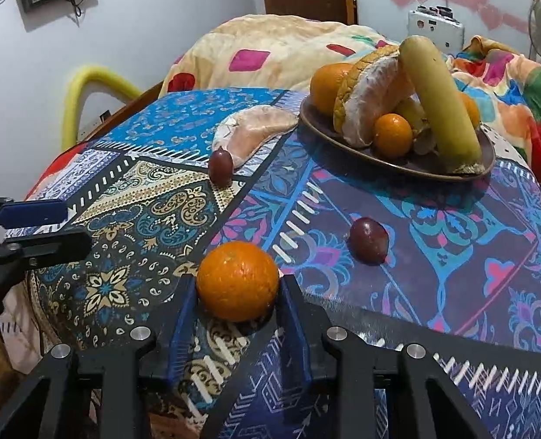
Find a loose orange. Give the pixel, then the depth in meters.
(238, 280), 0.103 metres

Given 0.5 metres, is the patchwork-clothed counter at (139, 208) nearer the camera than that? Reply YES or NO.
YES

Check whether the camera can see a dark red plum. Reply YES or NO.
YES

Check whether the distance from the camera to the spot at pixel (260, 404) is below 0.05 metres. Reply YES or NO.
NO

